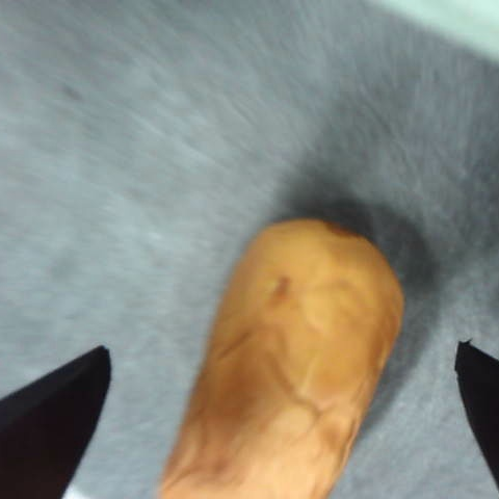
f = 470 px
The gripper, to aim squarely at the orange-brown potato near [307, 326], must move in the image up.
